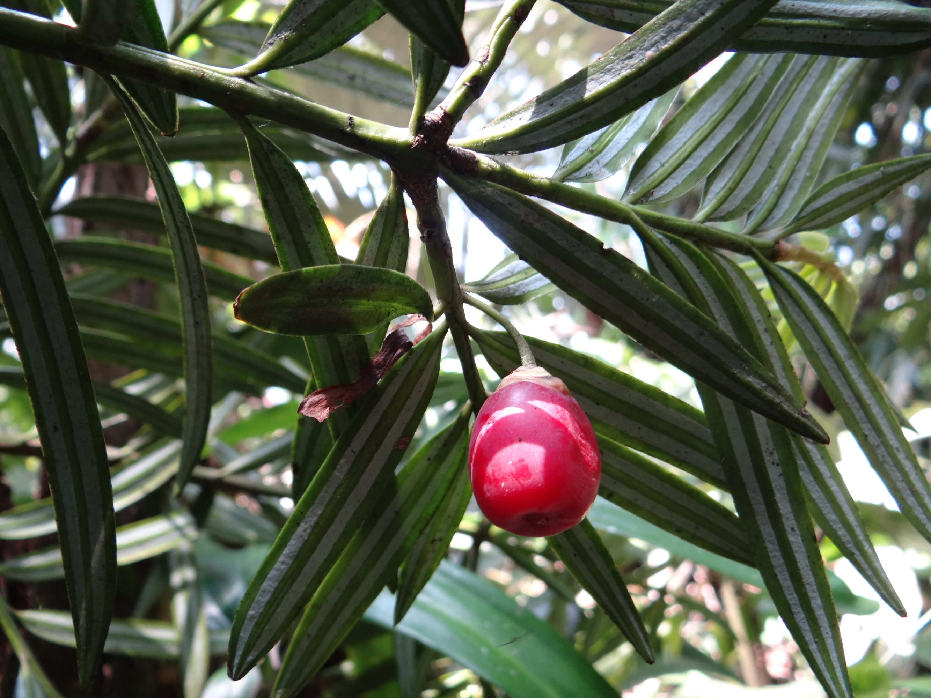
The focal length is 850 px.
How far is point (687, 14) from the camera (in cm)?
9.8
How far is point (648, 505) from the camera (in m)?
0.12
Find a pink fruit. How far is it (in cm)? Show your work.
Location: (533, 457)
Opposite edges: (526, 370), (541, 535)
Span in the image = sqrt((541 - 526)^2 + (535 - 370)^2) = 166 px
Actual span: about 1.9 cm
Depth = focal length * actual span / span in the image = 850 * 1.9 / 166 = 9.7 cm
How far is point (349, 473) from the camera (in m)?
0.11
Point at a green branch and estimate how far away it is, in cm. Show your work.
Location: (614, 208)
Opposite edges: (469, 172), (776, 253)
Span in the image = sqrt((776 - 469)^2 + (253 - 172)^2) = 318 px
Actual span: about 4.1 cm
Depth = focal length * actual span / span in the image = 850 * 4.1 / 318 = 11.0 cm
